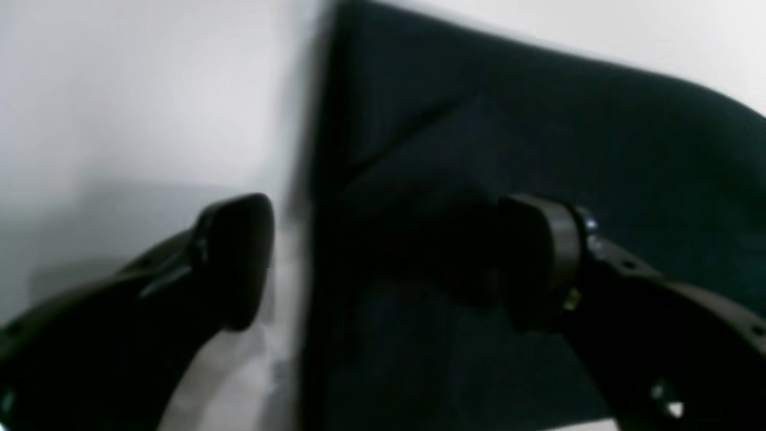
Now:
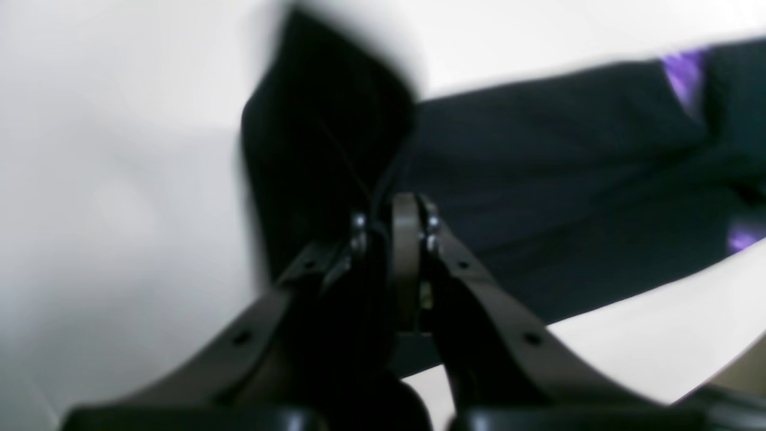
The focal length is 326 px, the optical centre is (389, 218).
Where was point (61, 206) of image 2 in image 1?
[219, 47]
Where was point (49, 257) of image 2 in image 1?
[180, 117]
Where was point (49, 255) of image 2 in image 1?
[181, 114]
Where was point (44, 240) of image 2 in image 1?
[179, 87]
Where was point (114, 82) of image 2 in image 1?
out of view
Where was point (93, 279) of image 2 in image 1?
[233, 173]
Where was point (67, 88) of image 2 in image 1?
out of view
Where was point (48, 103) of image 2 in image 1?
out of view
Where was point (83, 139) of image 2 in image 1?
out of view
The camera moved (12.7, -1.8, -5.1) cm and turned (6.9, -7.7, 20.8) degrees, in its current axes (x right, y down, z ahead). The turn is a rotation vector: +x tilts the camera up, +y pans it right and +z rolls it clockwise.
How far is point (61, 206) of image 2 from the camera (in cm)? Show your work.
Same point in image 1: (219, 47)
Lens distortion: small
Without the rotation = (219, 47) rotated by (-6.9, 7.7, -20.8) degrees = (239, 158)
Shift in x = 239 − 61 = 178 px
Pixels from centre = 239 − 389 = -150 px
Depth = (focal length × move right − pixels from centre × move ahead) / shift = (326 × 12.7 − (-150) × (-5.1)) / 178 = (4140.2 − 765) / 178 = 3375.2 / 178 = 19.0 cm
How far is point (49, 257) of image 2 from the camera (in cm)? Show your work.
Same point in image 1: (180, 117)
Lens distortion: small
Without the rotation = (180, 117) rotated by (-6.9, 7.7, -20.8) degrees = (226, 229)
Shift in x = 226 − 49 = 177 px
Pixels from centre = 226 − 389 = -163 px
Depth = (focal length × move right − pixels from centre × move ahead) / shift = (326 × 12.7 − (-163) × (-5.1)) / 177 = (4140.2 − 831.3) / 177 = 3308.9 / 177 = 18.7 cm
